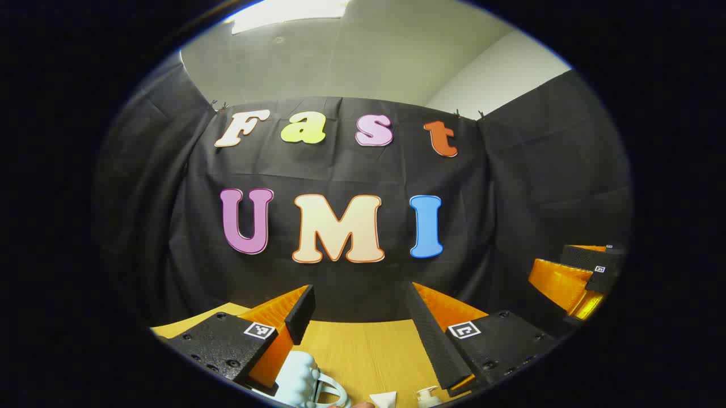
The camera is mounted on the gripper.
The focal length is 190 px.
<question>From the spot at (396,238), how far is the spot at (308,209)?
A) 150.1 cm
B) 35.7 cm
C) 73.2 cm
D) 307.8 cm</question>
<answer>B</answer>
<question>Quick sanity check: the spot at (321,90) more than 290 cm out from the camera?
A) Yes
B) No</question>
<answer>B</answer>
<question>From this vantage point, how far off is the spot at (487,115)?
A) 49.7 cm
B) 80.9 cm</question>
<answer>B</answer>
<question>The spot at (308,209) — depth?
A) 66.6 cm
B) 126.6 cm</question>
<answer>A</answer>
